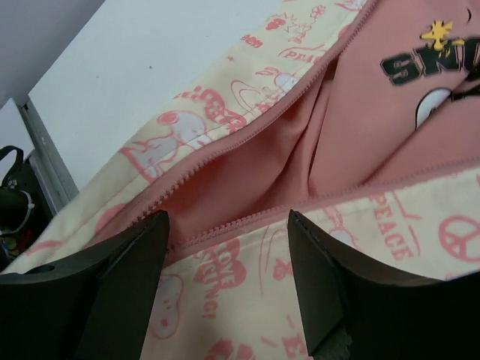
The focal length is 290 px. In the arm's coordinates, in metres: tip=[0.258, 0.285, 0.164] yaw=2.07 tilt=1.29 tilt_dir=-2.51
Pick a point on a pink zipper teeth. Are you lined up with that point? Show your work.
Pink zipper teeth: at (339, 48)
Going straight down, the gripper lands at: (297, 256)
Offset right in the picture ~ 0.064 m
Offset up in the picture ~ 0.175 m
Picture right, in the arm's axes = (cos(yaw), sin(yaw)) = (cos(2.07), sin(2.07)) = (-0.479, 0.878)
Picture up, in the arm's axes = (-sin(yaw), cos(yaw)) = (-0.878, -0.479)
Move = offset right * picture right + offset up * picture up = 0.064 * (-0.479, 0.878) + 0.175 * (-0.878, -0.479) = (-0.184, -0.028) m
New position = tip + move = (0.258, 0.285) + (-0.184, -0.028) = (0.074, 0.257) m
Length of the move = sqrt((-0.184)**2 + (-0.028)**2) = 0.186 m
Lined up (within 0.02 m)? 0.186 >= 0.02, so no
